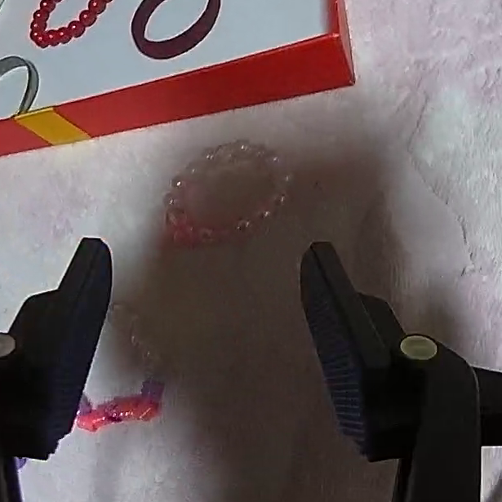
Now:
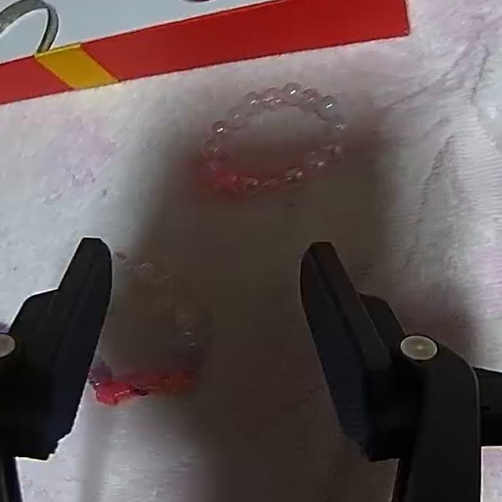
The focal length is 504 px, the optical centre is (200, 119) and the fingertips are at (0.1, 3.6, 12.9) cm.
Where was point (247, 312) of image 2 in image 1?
[206, 349]
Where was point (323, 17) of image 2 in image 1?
[273, 73]
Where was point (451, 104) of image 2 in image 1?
[390, 152]
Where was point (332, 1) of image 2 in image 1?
[280, 59]
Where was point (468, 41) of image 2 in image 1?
[410, 88]
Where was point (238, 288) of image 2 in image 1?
[197, 328]
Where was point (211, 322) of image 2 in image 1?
[174, 360]
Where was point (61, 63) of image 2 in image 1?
[39, 123]
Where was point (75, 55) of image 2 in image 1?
[51, 117]
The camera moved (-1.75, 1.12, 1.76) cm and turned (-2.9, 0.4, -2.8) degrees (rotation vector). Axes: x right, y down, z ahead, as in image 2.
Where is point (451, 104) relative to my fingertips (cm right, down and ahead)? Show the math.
Same point in image 1: (390, 152)
Lens distortion: too large to triangulate
Estimated depth ≈ 15.2 cm
Right of the camera ≈ 8.3 cm
Down from the camera ≈ -0.5 cm
Offset = (right, down, depth) - fingertips = (8.3, -0.5, 15.2) - (0.1, 3.6, 12.9) = (8.2, -4.1, 2.3) cm
If I closed now, would that point be between the fingertips? no
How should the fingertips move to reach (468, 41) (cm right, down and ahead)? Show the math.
Same point in image 1: (410, 88)
Lens distortion: too large to triangulate
Estimated depth ≈ 16.2 cm
Right of the camera ≈ 9.7 cm
Down from the camera ≈ -2.8 cm
Offset = (right, down, depth) - fingertips = (9.7, -2.8, 16.2) - (0.1, 3.6, 12.9) = (9.6, -6.4, 3.3) cm
If I closed now, would that point be between the fingertips? no
